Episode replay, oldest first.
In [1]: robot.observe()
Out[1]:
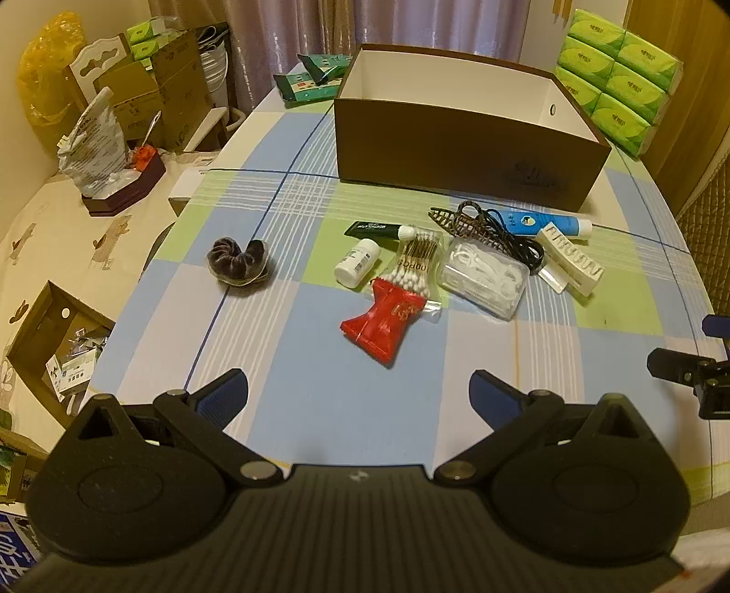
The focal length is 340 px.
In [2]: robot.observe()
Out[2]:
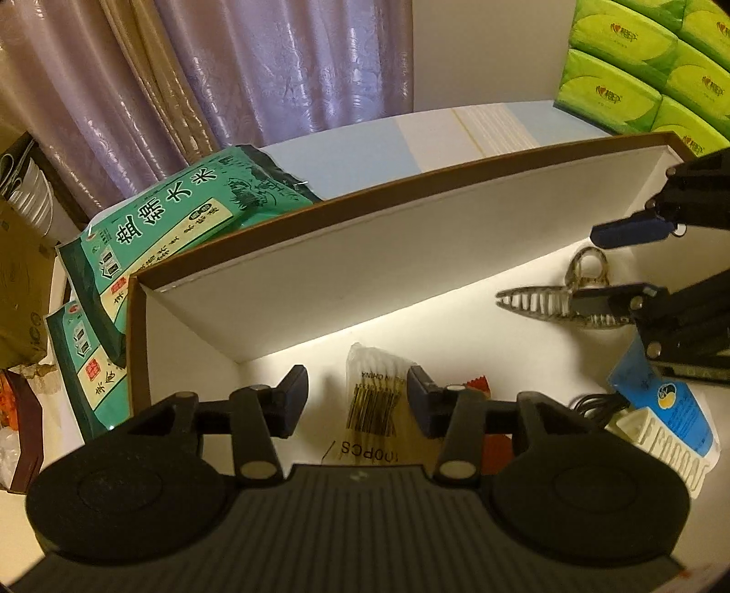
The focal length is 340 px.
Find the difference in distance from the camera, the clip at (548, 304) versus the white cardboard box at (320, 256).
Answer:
6.8 cm
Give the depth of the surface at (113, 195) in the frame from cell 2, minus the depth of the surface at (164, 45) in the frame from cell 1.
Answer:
25.8 cm
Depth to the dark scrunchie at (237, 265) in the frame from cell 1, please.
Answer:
30.5 cm
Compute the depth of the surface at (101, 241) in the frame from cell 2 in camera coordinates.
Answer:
22.7 cm
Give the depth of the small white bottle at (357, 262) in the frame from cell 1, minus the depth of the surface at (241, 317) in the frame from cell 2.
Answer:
15.2 cm
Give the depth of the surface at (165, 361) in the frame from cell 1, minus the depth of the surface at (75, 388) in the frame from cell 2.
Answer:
9.5 cm
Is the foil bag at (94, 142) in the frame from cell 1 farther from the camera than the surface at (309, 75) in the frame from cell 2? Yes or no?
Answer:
No
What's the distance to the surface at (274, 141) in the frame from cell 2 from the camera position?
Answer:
121.9 cm
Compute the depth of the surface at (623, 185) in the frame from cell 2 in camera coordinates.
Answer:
18.0 cm
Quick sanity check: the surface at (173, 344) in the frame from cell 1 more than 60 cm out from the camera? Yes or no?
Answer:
No
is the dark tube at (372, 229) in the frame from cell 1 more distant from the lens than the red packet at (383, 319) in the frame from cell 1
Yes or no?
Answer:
Yes
